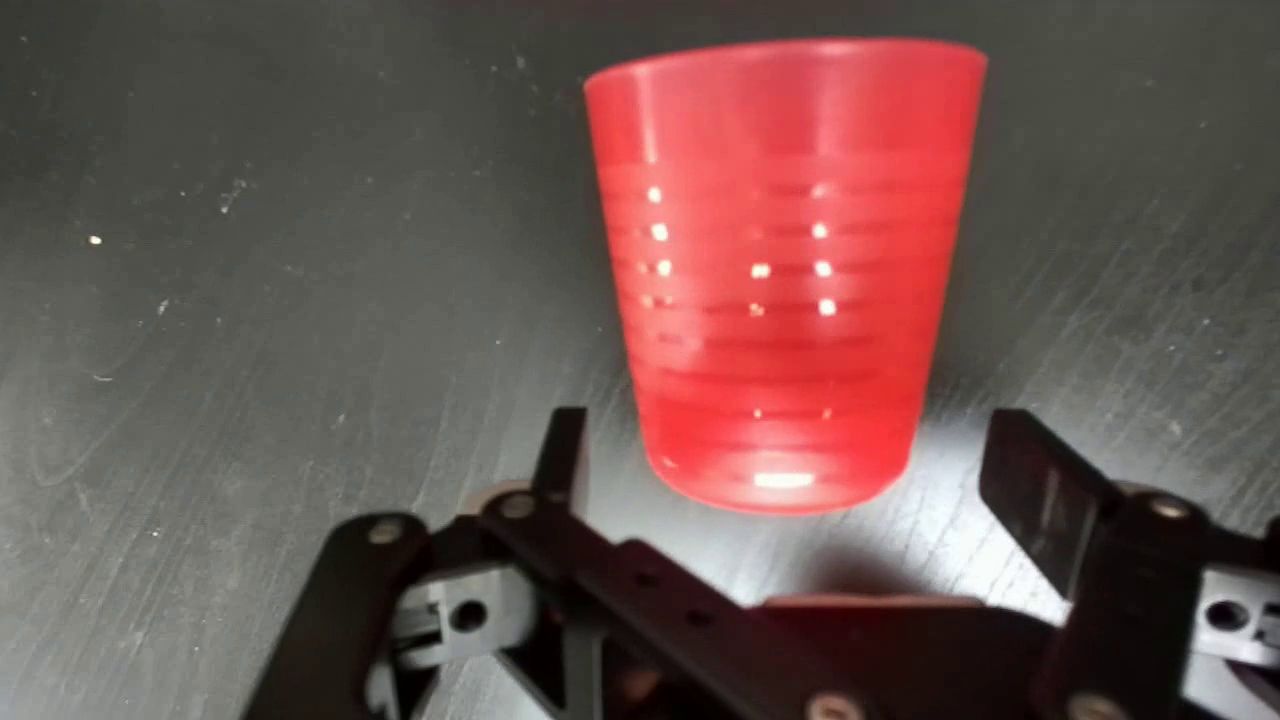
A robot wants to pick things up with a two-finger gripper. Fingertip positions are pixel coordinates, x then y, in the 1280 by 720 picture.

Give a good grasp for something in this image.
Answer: [[563, 292], [994, 309]]

